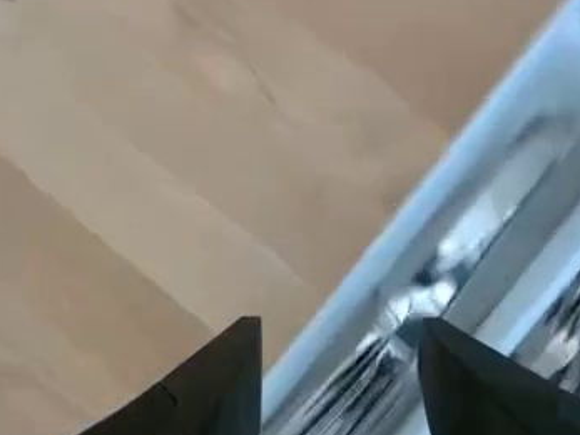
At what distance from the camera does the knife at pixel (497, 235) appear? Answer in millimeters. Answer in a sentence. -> Its depth is about 218 millimetres.
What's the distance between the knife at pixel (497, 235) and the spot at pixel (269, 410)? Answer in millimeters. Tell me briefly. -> Looks like 116 millimetres.
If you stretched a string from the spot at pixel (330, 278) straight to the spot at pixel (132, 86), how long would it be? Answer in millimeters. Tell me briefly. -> Roughly 133 millimetres in a straight line.
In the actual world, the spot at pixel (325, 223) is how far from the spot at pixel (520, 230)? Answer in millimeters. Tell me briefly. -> Estimated: 82 millimetres.
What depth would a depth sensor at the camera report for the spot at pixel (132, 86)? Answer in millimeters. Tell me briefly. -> About 266 millimetres.
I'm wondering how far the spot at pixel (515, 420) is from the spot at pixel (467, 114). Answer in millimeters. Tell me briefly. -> 197 millimetres
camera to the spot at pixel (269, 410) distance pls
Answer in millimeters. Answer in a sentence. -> I'd say 217 millimetres.
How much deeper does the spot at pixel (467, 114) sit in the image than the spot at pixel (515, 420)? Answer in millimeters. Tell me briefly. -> Just about 177 millimetres.
